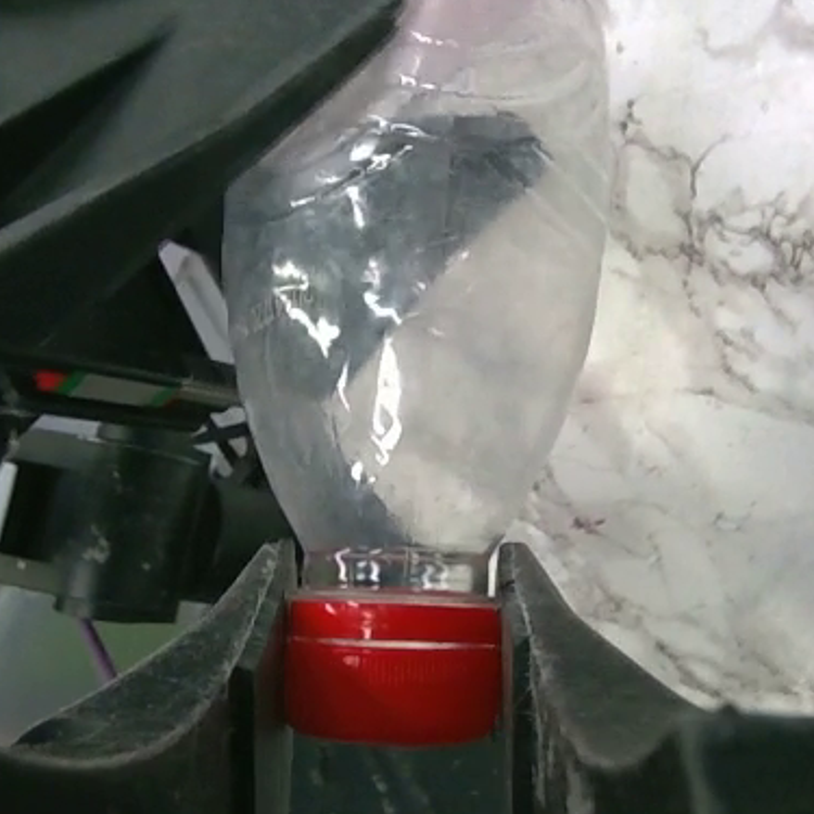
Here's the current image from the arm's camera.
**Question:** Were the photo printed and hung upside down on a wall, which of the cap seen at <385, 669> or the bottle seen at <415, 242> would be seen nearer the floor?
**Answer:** the bottle

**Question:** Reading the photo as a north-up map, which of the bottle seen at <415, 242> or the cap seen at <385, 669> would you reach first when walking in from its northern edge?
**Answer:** the bottle

